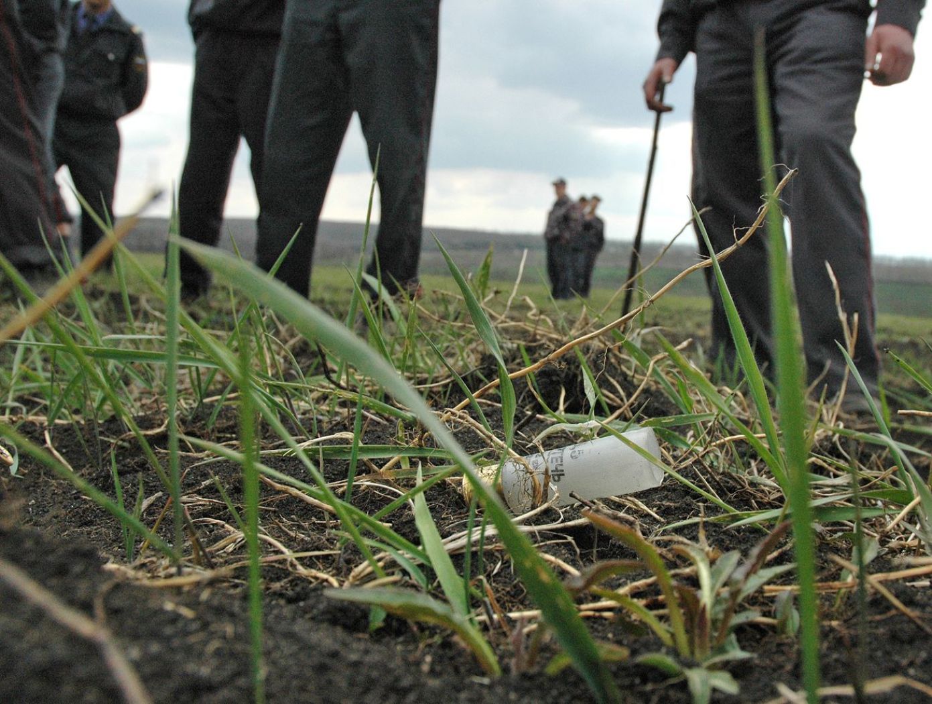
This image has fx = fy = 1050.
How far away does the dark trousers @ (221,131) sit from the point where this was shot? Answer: Approximately 4.4 metres.
